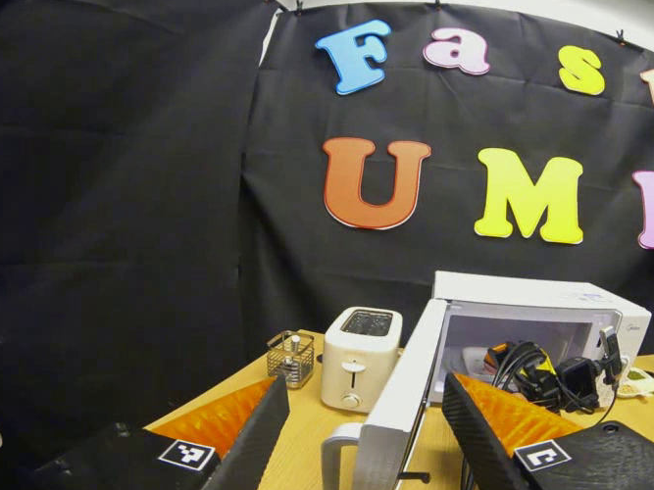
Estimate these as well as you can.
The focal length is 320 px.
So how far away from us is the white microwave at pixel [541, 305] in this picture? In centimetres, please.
40.9 cm.
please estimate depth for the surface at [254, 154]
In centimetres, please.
95.3 cm.
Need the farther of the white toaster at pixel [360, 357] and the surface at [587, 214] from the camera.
The surface at [587, 214].
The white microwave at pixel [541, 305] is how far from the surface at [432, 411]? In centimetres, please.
29.2 cm.
